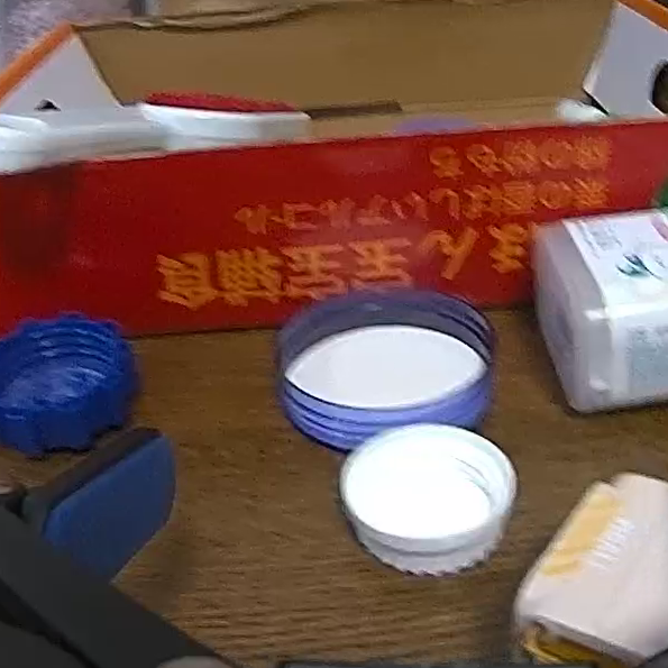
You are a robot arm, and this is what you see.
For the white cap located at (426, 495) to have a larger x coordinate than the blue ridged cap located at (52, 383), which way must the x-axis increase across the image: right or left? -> right
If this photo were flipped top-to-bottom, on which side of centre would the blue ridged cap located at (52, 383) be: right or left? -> left
